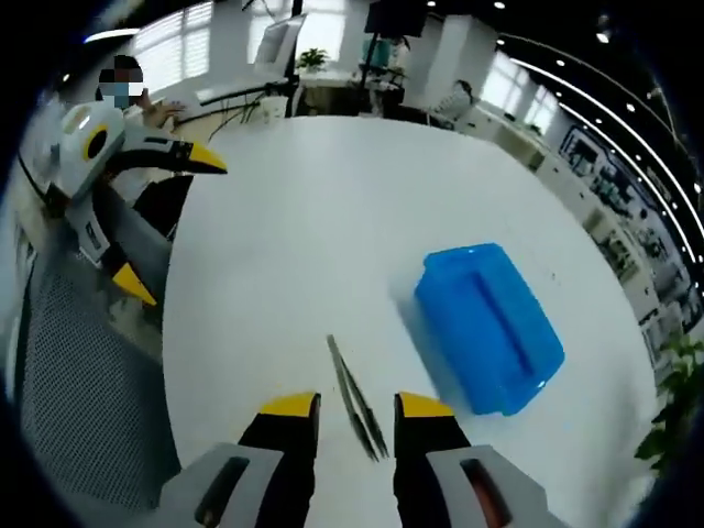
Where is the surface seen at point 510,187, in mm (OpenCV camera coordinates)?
(431, -259, 500)

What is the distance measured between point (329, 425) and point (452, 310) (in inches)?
5.61

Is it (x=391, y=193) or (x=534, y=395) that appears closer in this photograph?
(x=534, y=395)

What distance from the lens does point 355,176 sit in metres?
0.37

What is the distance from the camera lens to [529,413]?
0.18m

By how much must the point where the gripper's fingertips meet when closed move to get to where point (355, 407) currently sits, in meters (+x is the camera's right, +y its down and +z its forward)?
(-0.003, 0.044, 0.049)

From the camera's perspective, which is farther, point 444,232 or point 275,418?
point 444,232

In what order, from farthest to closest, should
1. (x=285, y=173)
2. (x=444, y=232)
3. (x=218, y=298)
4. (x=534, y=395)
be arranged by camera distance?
(x=285, y=173), (x=444, y=232), (x=218, y=298), (x=534, y=395)

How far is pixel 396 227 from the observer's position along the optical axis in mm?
306

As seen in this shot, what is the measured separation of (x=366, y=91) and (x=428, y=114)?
611mm

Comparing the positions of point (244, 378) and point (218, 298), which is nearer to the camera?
point (244, 378)

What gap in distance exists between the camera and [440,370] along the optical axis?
0.20 meters

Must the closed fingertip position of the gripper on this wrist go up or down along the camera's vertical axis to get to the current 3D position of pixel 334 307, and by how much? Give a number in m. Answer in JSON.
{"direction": "up", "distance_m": 0.036}

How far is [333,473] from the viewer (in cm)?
13.8

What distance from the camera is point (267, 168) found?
350 mm

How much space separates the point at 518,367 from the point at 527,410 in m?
0.06

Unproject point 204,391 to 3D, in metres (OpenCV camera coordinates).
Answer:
(-0.132, 0.096, 0.156)

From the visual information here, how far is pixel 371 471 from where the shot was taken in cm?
14.3

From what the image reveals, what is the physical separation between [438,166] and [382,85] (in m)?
1.81

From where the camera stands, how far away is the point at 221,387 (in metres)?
0.16

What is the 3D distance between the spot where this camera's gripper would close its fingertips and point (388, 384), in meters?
0.07

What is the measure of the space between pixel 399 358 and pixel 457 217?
261 mm

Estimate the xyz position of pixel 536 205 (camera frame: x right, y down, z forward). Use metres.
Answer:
(0.513, -0.216, 0.486)

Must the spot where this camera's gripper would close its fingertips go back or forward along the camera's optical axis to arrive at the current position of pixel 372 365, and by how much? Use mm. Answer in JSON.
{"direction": "forward", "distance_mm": 72}

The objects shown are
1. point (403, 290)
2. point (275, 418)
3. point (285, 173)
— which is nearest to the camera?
point (275, 418)

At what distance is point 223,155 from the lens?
373mm

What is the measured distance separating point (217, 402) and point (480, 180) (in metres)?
0.63
